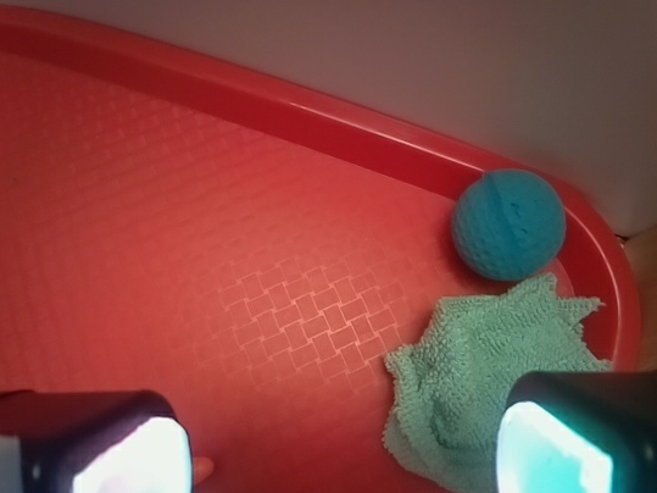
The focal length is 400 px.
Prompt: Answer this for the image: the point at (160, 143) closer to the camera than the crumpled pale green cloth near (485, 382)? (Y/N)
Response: N

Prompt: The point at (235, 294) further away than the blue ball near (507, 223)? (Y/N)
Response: Y

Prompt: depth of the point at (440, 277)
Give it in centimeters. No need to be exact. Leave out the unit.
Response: 16

